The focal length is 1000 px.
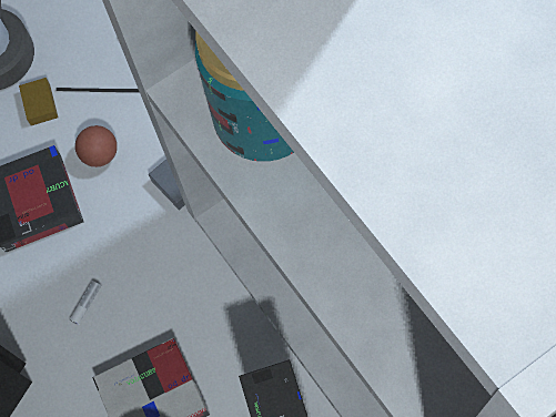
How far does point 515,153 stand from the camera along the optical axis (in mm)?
400

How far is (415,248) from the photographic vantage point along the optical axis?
0.388 metres

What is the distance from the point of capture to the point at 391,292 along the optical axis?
66.6 centimetres

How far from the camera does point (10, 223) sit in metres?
0.986

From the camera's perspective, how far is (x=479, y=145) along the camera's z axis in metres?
0.402

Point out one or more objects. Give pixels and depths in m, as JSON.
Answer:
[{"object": "block", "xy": [38, 101], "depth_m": 1.047}, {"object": "ball", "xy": [95, 145], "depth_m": 0.997}, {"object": "box", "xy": [150, 396], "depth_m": 0.917}]

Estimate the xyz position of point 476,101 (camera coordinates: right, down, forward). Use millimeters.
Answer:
(82, -44, 409)

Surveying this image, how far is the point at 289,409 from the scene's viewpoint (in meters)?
0.759

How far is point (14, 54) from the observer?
3.431ft

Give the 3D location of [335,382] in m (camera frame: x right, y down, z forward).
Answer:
(0.053, 0.160, 0.923)

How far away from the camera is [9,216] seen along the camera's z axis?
3.242 feet
